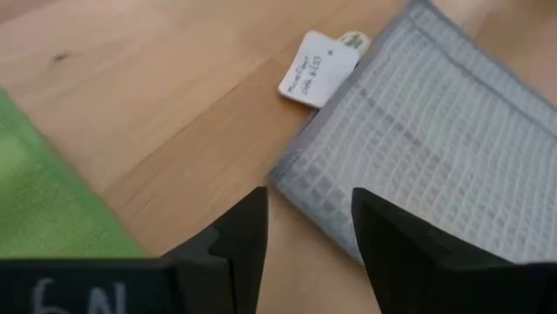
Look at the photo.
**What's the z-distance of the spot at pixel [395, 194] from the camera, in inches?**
approx. 6.3 in

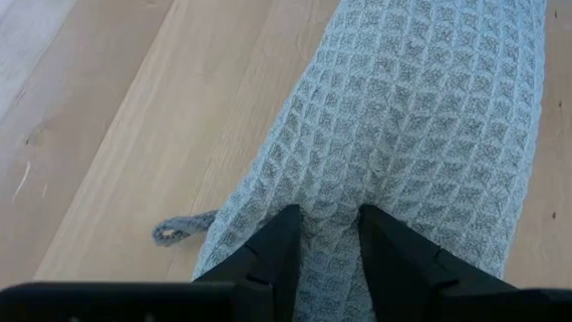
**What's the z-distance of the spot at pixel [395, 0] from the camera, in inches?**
approx. 4.1 in

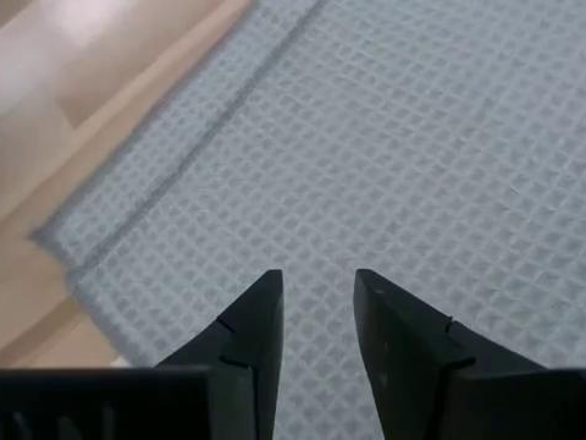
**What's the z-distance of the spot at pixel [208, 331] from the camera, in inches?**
approx. 2.7 in

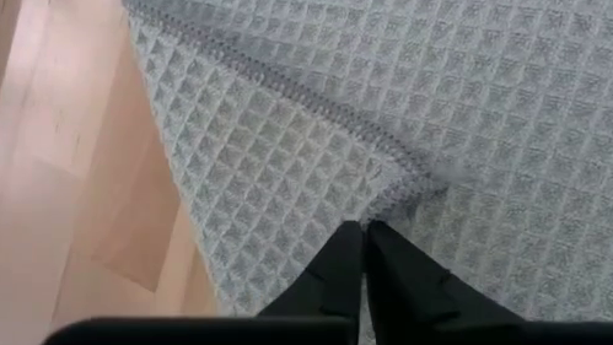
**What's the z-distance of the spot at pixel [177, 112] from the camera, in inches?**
approx. 5.4 in

